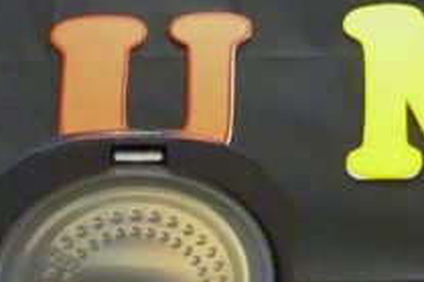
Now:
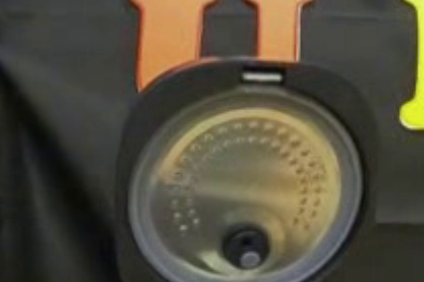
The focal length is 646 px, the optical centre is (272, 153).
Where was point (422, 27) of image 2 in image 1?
[370, 65]
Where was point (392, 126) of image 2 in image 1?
[330, 183]
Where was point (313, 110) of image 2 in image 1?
[205, 191]
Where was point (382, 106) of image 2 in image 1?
[326, 153]
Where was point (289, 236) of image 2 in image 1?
out of view
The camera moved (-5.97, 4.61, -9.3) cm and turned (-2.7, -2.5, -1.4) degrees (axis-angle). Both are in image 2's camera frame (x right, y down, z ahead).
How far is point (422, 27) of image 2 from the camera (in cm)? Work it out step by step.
Match in image 1: (370, 65)
Lens distortion: too large to triangulate
Estimated depth ~ 107.4 cm
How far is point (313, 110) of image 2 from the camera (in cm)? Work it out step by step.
Match in image 1: (205, 191)
Lens distortion: too large to triangulate
Estimated depth ~ 51.9 cm
